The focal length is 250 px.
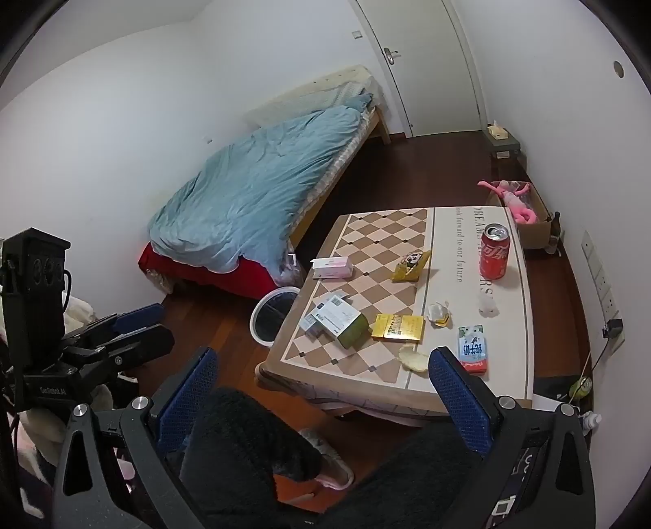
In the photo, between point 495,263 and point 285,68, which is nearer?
point 495,263

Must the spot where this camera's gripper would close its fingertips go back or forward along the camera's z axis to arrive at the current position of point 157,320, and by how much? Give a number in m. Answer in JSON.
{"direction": "forward", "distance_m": 0.083}

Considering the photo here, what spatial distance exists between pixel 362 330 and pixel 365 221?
0.407 metres

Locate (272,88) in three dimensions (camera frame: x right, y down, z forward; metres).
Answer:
(-0.590, -2.188, 2.277)

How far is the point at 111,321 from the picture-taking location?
0.547 feet

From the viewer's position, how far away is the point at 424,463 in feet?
0.919

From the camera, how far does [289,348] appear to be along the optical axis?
57.5 centimetres

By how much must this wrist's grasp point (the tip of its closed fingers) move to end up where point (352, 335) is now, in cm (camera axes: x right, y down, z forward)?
(5.9, 8.5, 37.2)

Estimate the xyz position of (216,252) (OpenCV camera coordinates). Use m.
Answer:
(-0.469, -0.107, 1.030)

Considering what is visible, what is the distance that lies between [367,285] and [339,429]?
1.849 ft

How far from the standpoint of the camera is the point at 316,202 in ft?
3.755

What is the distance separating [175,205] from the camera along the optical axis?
1.801m

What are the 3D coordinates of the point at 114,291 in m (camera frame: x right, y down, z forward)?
(-1.697, 0.118, 1.512)

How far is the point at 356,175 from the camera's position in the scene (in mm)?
2095

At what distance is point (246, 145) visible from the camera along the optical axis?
2037mm

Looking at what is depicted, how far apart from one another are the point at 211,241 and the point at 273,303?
0.389m

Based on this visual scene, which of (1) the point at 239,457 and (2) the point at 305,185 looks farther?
(2) the point at 305,185

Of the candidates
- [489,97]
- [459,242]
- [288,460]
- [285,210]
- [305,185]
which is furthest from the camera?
[489,97]

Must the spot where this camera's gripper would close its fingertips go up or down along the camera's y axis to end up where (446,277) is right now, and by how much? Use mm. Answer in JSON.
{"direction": "up", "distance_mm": 34}

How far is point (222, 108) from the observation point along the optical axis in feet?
7.462

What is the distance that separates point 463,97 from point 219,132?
262.6cm

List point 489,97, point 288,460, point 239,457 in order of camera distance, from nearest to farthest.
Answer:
point 239,457 < point 288,460 < point 489,97

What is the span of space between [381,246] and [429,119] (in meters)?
2.294

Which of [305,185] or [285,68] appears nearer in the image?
[305,185]

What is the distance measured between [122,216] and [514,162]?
2.929m

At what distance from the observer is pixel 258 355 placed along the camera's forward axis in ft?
3.846

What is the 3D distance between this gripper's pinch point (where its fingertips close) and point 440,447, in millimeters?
343
